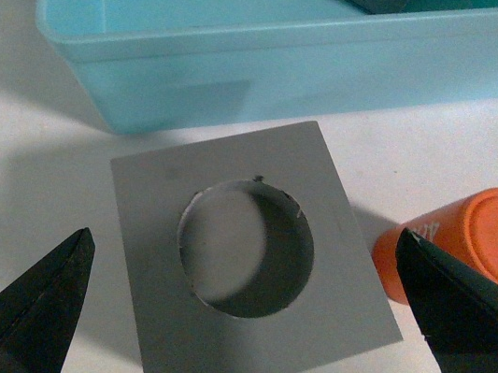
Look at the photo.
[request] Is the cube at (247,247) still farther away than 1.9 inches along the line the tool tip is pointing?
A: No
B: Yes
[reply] A
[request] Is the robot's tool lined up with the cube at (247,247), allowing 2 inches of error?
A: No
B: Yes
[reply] B
